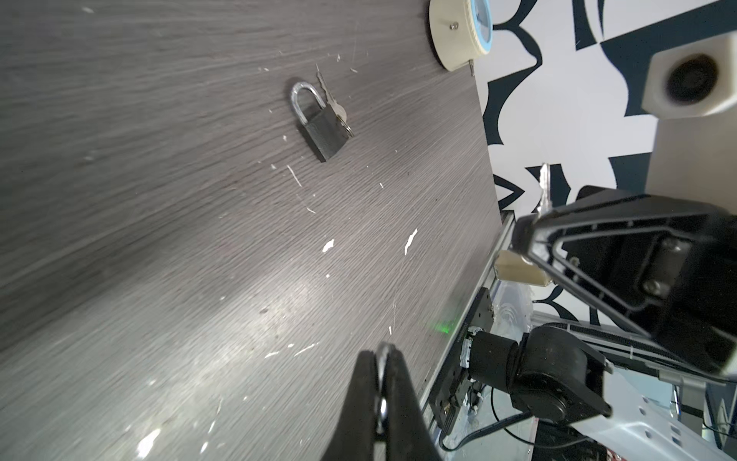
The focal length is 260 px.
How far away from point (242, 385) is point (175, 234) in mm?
94

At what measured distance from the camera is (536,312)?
0.654 m

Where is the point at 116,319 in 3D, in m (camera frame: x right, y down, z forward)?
(-0.120, 0.042, 0.118)

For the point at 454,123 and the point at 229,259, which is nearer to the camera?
the point at 229,259

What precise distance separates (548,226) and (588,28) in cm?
42.2

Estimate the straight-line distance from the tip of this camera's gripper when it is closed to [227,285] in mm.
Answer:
107

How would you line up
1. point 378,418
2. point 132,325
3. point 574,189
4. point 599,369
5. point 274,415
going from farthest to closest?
1. point 574,189
2. point 599,369
3. point 274,415
4. point 132,325
5. point 378,418

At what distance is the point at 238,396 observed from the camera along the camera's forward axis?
0.514 ft

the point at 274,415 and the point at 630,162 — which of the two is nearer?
the point at 274,415

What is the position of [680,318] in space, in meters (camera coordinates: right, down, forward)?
(0.143, 0.044, 0.122)

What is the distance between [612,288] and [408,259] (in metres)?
0.174

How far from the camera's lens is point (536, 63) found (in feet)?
1.396

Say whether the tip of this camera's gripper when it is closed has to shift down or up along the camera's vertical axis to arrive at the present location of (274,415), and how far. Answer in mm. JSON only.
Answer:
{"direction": "down", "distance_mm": 72}

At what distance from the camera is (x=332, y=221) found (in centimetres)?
21.0

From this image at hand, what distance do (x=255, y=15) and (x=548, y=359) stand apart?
1.313 feet

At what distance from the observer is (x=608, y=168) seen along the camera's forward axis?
0.435m

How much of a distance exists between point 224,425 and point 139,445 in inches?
1.49

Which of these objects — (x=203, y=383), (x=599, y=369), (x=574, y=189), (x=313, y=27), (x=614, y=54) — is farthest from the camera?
(x=574, y=189)

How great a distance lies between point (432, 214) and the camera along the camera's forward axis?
0.326m

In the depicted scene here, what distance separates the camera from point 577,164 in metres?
0.458

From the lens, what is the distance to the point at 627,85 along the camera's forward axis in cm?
37.7

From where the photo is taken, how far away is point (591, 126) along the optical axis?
16.61 inches

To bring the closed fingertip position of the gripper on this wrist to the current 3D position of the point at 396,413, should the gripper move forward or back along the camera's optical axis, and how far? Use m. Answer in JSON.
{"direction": "back", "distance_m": 0.028}

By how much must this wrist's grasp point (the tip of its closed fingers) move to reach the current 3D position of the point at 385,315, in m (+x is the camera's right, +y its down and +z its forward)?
(0.008, 0.038, 0.164)

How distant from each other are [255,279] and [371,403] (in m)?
0.123

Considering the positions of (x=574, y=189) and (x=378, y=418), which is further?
(x=574, y=189)

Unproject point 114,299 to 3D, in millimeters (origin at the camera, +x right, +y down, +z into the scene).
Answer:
(-121, 34, 118)
